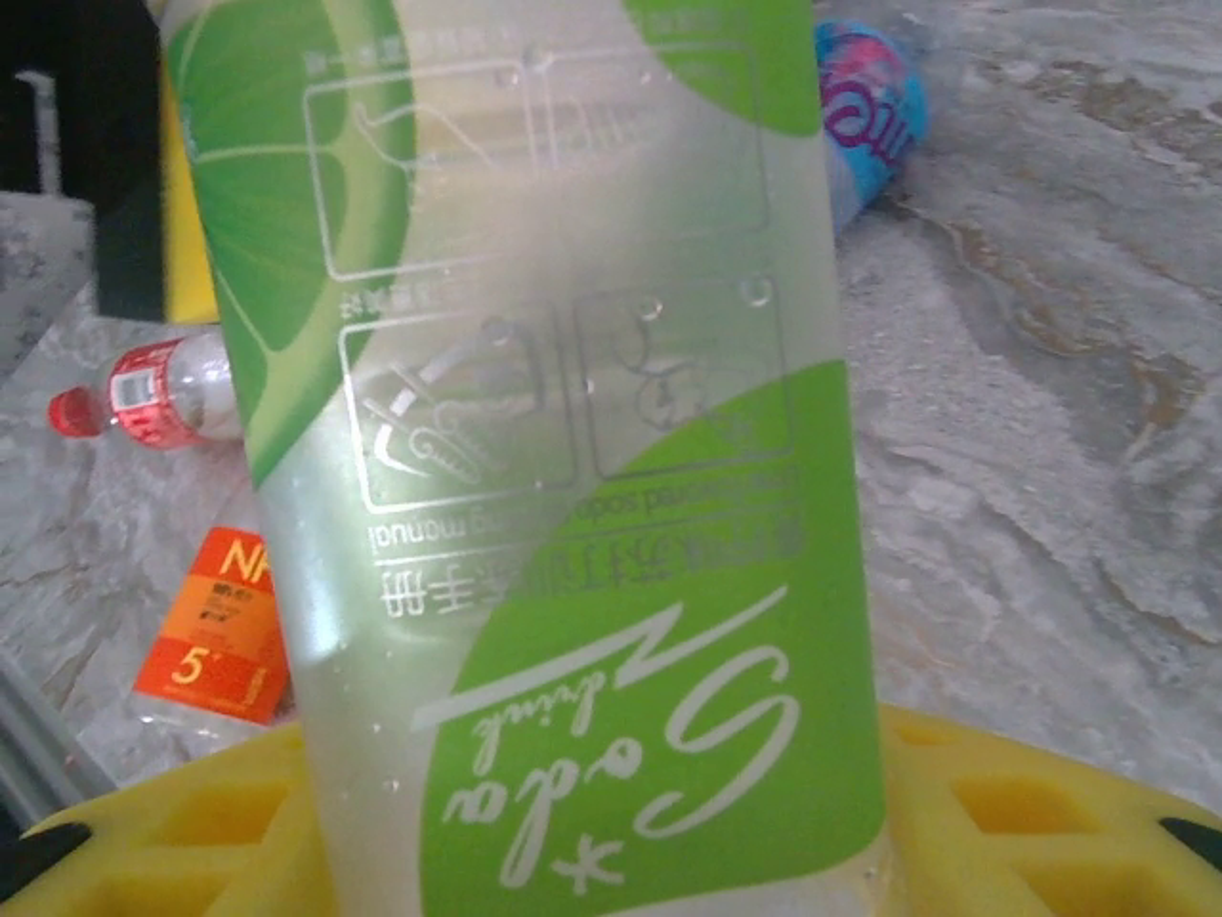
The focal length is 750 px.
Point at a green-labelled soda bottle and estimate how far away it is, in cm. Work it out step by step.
Location: (575, 440)
Endpoints: (258, 485), (850, 430)
Apparent span = sqrt((850 - 258)^2 + (485 - 430)^2) = 595 px
True span: about 4.6 cm
Depth = focal length * true span / apparent span = 750 * 4.6 / 595 = 5.8 cm
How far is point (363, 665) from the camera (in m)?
0.056
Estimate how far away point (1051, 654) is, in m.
0.249
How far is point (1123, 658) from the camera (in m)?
0.241
